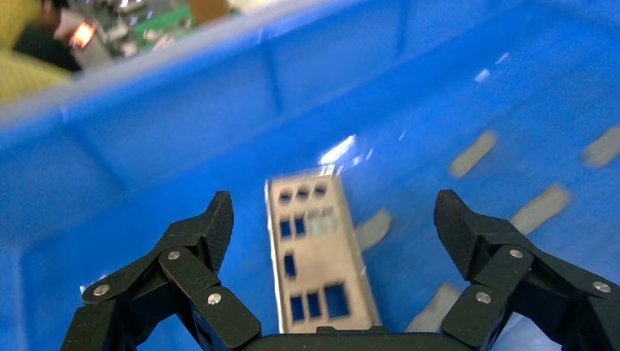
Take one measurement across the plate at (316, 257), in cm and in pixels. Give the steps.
True size: about 4.9 cm
Edge pixels: (272, 258), (360, 248)
Apparent size = sqrt((360 - 272)^2 + (258 - 248)^2) = 89 px
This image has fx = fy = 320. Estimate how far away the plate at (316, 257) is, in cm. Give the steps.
Distance = focal length * true size / apparent size = 320 * 4.9 / 89 = 17.6 cm
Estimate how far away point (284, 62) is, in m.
0.219
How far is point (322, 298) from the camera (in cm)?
16.4
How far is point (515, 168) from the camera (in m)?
0.209
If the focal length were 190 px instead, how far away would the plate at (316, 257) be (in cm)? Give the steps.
Distance = focal length * true size / apparent size = 190 * 4.9 / 89 = 10.5 cm
